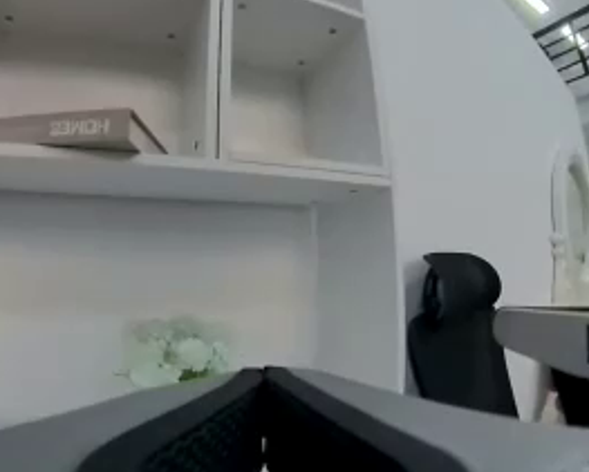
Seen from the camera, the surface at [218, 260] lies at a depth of 655 mm.
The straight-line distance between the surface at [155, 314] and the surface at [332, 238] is 379 mm.
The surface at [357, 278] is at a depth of 626 mm.
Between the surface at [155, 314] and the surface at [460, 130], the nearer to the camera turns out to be the surface at [155, 314].
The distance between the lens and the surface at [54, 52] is 506 mm.
